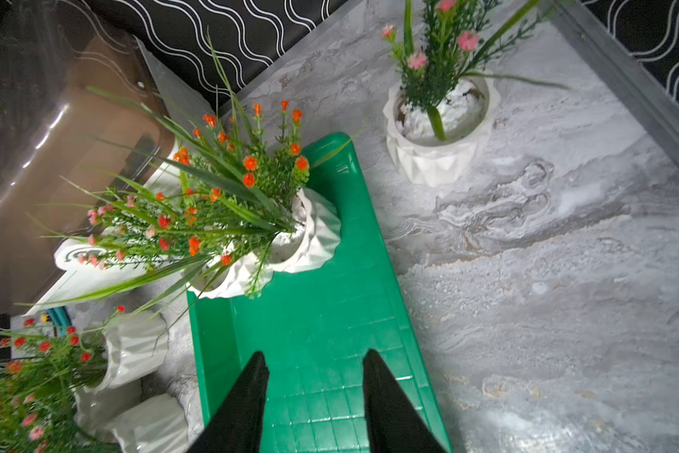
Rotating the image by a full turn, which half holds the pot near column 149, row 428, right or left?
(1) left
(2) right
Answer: (1)
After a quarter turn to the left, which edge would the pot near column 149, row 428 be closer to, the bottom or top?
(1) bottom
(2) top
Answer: (1)
